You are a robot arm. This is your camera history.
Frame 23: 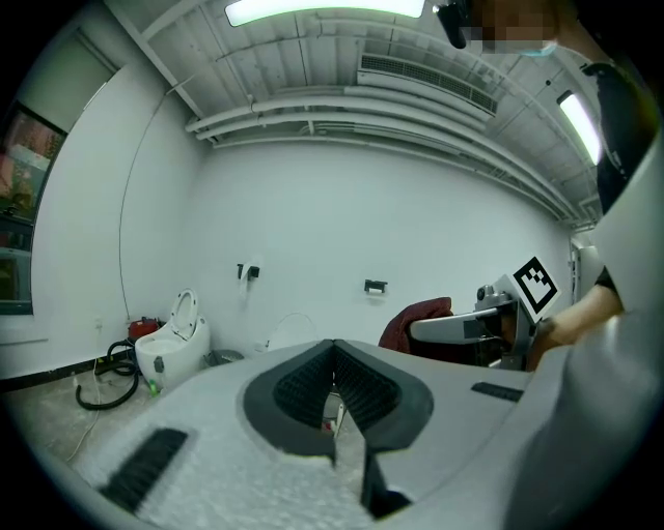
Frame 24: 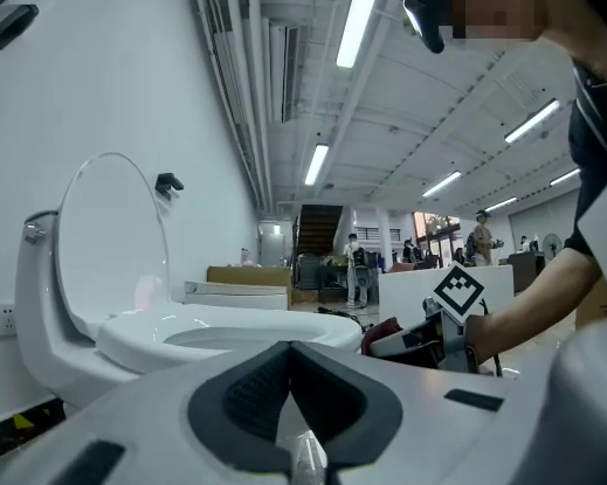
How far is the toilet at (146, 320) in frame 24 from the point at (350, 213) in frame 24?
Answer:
4.9 metres
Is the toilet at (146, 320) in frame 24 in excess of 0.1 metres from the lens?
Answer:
yes
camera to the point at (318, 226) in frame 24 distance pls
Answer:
5.3 metres
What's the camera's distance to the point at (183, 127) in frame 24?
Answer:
1.0 metres
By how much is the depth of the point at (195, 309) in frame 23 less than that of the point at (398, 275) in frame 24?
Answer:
0.5 metres
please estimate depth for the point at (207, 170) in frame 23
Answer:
1.5 metres
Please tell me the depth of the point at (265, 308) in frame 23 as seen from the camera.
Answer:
1.3 metres
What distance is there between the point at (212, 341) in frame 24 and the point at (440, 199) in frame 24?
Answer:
6.0 metres
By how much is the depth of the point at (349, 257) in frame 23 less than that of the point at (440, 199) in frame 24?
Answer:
3.1 metres
